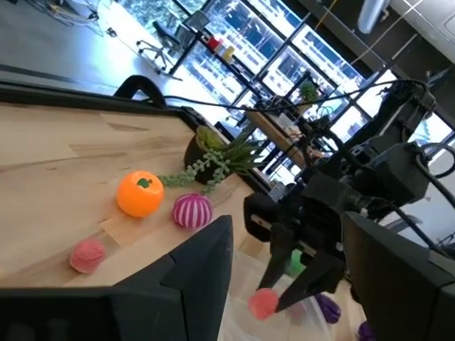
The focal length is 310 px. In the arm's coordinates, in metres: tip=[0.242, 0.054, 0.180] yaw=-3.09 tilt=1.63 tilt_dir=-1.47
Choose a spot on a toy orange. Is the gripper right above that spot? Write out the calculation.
Toy orange: at (139, 194)
Spot straight below the gripper: below the image
Error right in the image ≈ -0.060 m
Error up in the image ≈ 0.226 m
Image right, in the arm's axes = (cos(yaw), sin(yaw)) = (cos(-3.09), sin(-3.09)) = (-0.999, -0.052)
Image up, in the arm's axes = (-sin(yaw), cos(yaw)) = (0.052, -0.999)
Move = error right * image right + error up * image up = -0.060 * (-0.999, -0.052) + 0.226 * (0.052, -0.999) = (0.072, -0.223) m
Target = tip + move = (0.242, 0.054) + (0.072, -0.223) = (0.314, -0.169) m
Length of the move = sqrt(0.072^2 + (-0.223)^2) = 0.234 m
Lined up (within 0.02 m)? 0.234 >= 0.02, so no
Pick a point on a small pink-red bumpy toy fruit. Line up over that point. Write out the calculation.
Small pink-red bumpy toy fruit: at (87, 256)
Spot straight below the gripper: below the image
Error right in the image ≈ -0.053 m
Error up in the image ≈ 0.132 m
Image right, in the arm's axes = (cos(yaw), sin(yaw)) = (cos(-3.09), sin(-3.09)) = (-0.999, -0.052)
Image up, in the arm's axes = (-sin(yaw), cos(yaw)) = (0.052, -0.999)
Move = error right * image right + error up * image up = -0.053 * (-0.999, -0.052) + 0.132 * (0.052, -0.999) = (0.060, -0.129) m
Target = tip + move = (0.242, 0.054) + (0.060, -0.129) = (0.302, -0.075) m
Length of the move = sqrt(0.060^2 + (-0.129)^2) = 0.142 m
Lined up already (within 0.02 m)? 0.142 >= 0.02, so no
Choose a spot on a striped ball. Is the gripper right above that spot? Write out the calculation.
Striped ball: at (192, 209)
Spot straight below the gripper: below the image
Error right in the image ≈ 0.002 m
Error up in the image ≈ 0.281 m
Image right, in the arm's axes = (cos(yaw), sin(yaw)) = (cos(-3.09), sin(-3.09)) = (-0.999, -0.052)
Image up, in the arm's axes = (-sin(yaw), cos(yaw)) = (0.052, -0.999)
Move = error right * image right + error up * image up = 0.002 * (-0.999, -0.052) + 0.281 * (0.052, -0.999) = (0.013, -0.281) m
Target = tip + move = (0.242, 0.054) + (0.013, -0.281) = (0.255, -0.227) m
Length of the move = sqrt(0.013^2 + (-0.281)^2) = 0.281 m
Lined up (within 0.02 m)? 0.281 >= 0.02, so no
